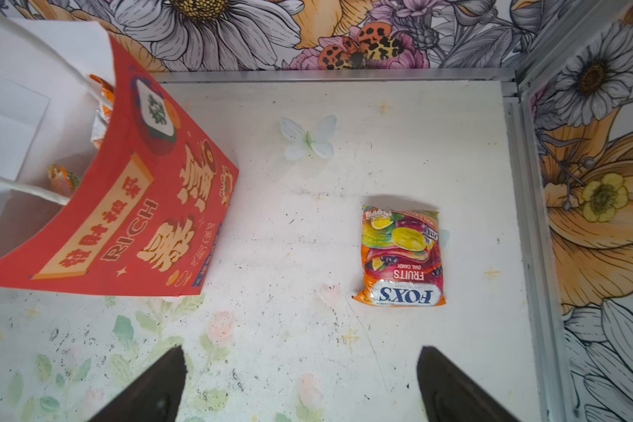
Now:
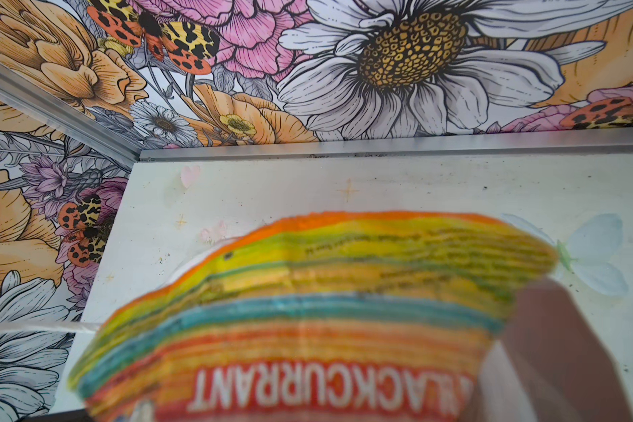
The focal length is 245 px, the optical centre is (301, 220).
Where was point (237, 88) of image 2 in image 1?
[73, 4]
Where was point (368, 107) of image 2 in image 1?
[193, 37]
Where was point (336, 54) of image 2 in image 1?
out of view
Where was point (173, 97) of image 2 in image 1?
[7, 6]
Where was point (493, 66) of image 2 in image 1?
[255, 10]
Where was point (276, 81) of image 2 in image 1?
[107, 2]
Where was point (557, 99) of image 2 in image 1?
[305, 43]
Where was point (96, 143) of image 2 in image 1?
out of view
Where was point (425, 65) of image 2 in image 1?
[214, 2]
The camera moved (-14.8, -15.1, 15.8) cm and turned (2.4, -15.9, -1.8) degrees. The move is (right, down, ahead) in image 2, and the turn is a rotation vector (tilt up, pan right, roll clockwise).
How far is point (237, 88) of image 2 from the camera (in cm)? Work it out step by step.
In image 1: (73, 4)
Lens distortion: small, but non-square pixels can throw off triangulation
Depth by eye: about 35.0 cm
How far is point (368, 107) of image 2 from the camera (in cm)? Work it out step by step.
In image 1: (193, 37)
Lens distortion: small, but non-square pixels can throw off triangulation
Depth by eye: about 33.6 cm
